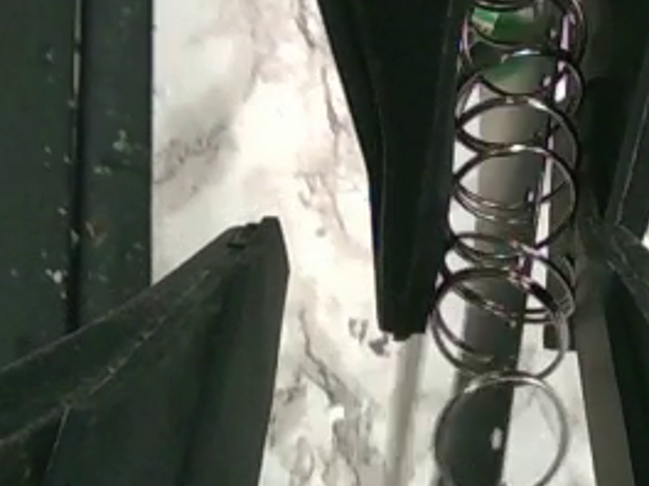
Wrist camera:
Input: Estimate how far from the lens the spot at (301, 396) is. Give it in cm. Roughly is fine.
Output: Looks like 41 centimetres.
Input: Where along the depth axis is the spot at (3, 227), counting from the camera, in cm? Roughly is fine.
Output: It's 41 centimetres away.
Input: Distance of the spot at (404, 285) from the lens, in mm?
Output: I'd estimate 160 millimetres.
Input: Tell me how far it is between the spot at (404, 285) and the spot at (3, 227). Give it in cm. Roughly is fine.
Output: About 29 centimetres.
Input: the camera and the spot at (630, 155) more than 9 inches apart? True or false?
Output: false
